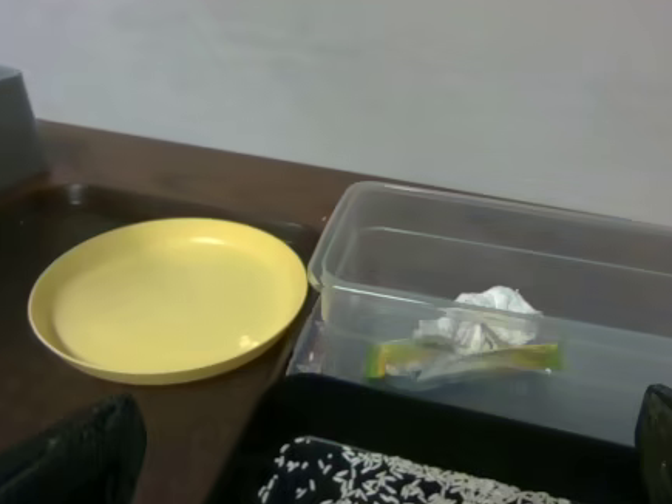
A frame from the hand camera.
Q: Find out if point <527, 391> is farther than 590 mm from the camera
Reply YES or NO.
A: NO
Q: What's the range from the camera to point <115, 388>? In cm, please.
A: It's roughly 31.2 cm from the lens.
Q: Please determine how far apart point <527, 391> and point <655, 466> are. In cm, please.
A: Approximately 22.4 cm.
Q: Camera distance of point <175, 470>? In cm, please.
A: 26.6 cm from the camera.
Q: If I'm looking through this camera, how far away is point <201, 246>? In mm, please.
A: 430 mm from the camera.
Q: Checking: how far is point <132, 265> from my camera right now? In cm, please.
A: The camera is 40.9 cm from point <132, 265>.
